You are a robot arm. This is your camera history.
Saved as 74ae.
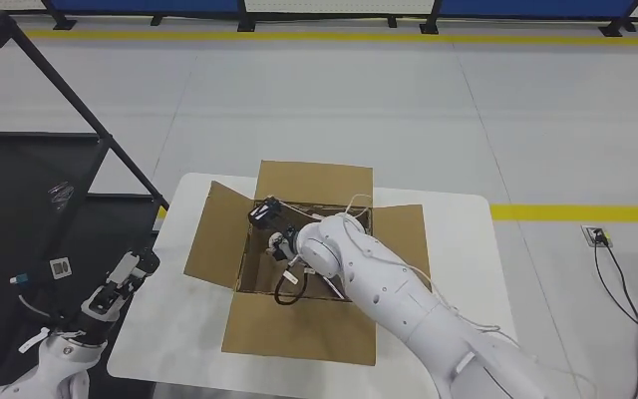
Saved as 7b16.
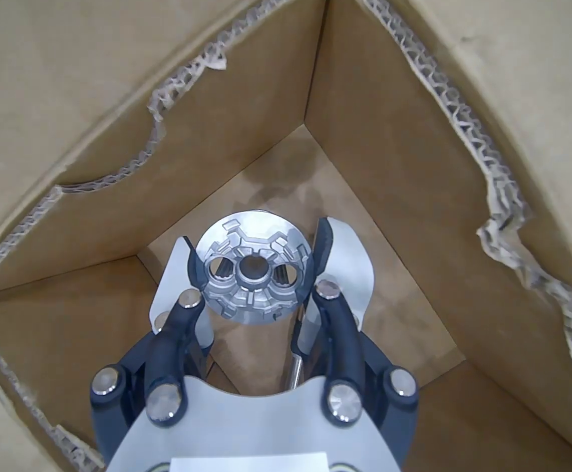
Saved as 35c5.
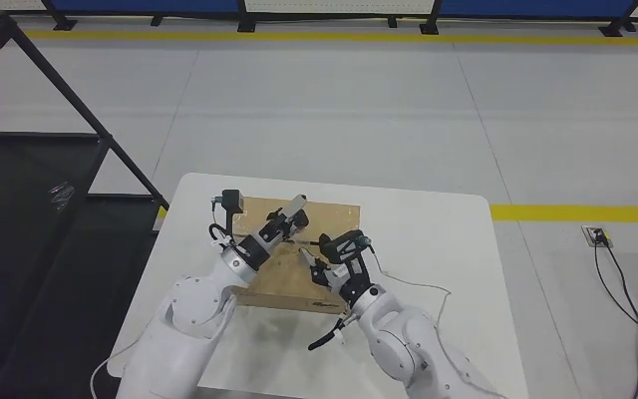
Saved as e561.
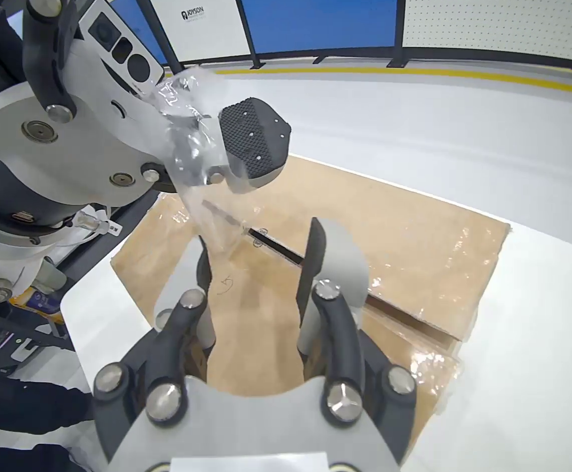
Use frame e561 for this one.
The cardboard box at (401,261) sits 188 mm from the camera.
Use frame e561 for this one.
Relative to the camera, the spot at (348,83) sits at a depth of 1927 mm.
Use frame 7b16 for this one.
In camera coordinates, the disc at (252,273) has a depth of 116 mm.
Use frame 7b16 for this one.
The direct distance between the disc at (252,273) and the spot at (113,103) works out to 90 mm.
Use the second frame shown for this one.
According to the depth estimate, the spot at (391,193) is 172 mm from the camera.
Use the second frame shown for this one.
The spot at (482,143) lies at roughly 88 mm from the camera.
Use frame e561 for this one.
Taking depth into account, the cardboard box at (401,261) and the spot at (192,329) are 162 mm apart.
